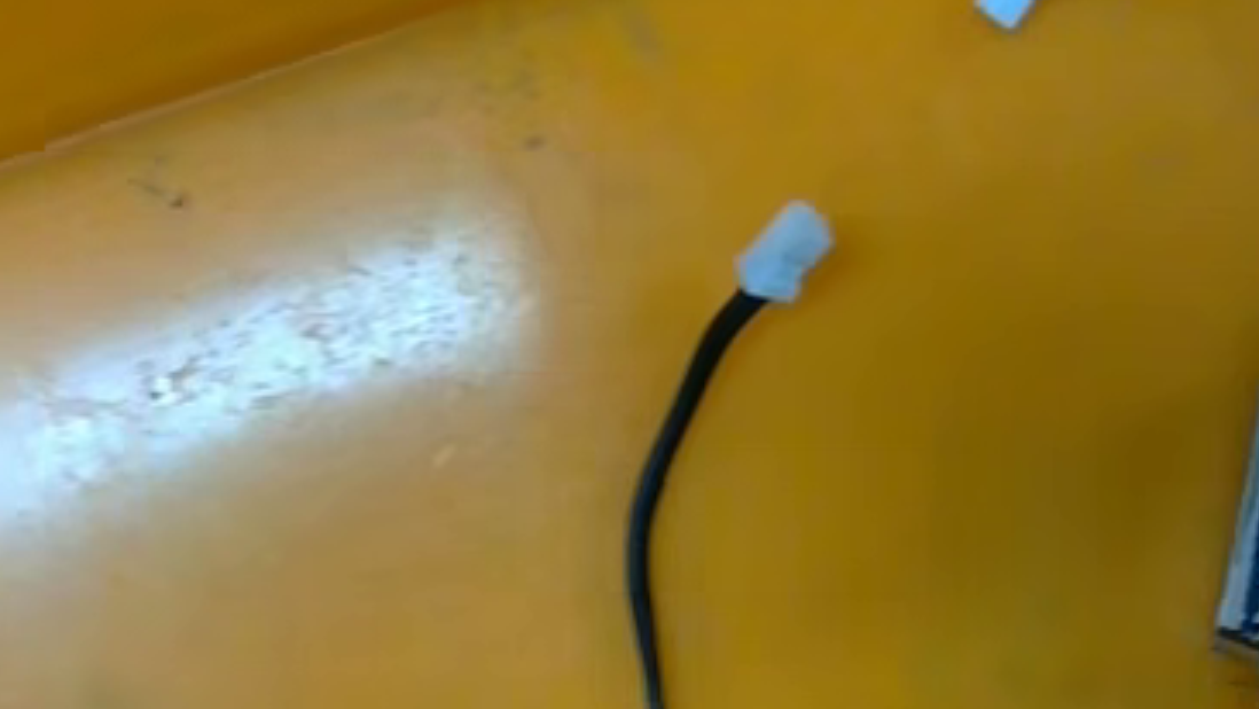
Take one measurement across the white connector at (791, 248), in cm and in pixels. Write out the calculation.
Actual size ≈ 1.0 cm
Edge pixels: (753, 294), (821, 215)
Size in the image = sqrt((821 - 753)^2 + (294 - 215)^2) = 104 px
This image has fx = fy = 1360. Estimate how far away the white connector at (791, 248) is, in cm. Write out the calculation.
Depth = focal length * actual size / size in the image = 1360 * 1.0 / 104 = 13.1 cm
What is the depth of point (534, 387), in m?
0.143
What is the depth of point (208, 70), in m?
0.136
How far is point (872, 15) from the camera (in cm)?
13.7
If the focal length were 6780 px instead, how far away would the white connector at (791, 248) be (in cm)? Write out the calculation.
Depth = focal length * actual size / size in the image = 6780 * 1.0 / 104 = 65.2 cm
